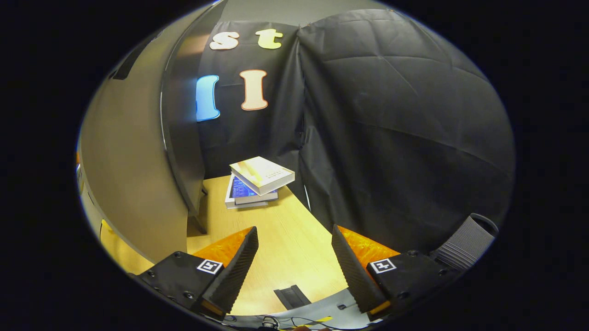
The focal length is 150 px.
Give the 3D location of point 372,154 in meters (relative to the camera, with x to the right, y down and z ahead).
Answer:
(0.321, -0.070, 0.549)

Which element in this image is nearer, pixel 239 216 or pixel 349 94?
pixel 239 216

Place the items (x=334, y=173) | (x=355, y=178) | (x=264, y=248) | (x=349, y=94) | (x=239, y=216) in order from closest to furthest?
(x=264, y=248)
(x=239, y=216)
(x=349, y=94)
(x=355, y=178)
(x=334, y=173)

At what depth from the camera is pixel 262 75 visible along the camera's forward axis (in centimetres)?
71.6

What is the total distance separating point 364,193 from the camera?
0.62 m

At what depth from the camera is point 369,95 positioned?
467 mm

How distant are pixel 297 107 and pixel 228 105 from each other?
42.4 centimetres

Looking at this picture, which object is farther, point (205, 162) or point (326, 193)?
point (326, 193)

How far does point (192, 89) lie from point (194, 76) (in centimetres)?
8.0

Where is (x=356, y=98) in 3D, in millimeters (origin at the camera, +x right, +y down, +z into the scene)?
(266, -347, 525)

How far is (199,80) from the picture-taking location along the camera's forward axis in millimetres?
454

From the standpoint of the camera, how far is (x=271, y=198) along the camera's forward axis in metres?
0.52

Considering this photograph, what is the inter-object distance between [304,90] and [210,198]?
88.3 cm

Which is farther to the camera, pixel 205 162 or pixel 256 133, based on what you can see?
pixel 256 133

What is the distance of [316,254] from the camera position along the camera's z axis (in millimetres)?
322

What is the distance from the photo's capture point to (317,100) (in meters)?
0.75

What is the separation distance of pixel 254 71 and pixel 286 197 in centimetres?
82.9

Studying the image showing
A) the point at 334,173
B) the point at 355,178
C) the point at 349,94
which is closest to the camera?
the point at 349,94

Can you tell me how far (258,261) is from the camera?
295 millimetres

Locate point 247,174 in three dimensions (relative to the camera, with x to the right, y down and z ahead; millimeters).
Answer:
(-181, 24, 543)

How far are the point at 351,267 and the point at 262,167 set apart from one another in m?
0.56

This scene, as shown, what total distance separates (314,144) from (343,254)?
83.8cm

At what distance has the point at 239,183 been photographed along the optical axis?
55.4cm
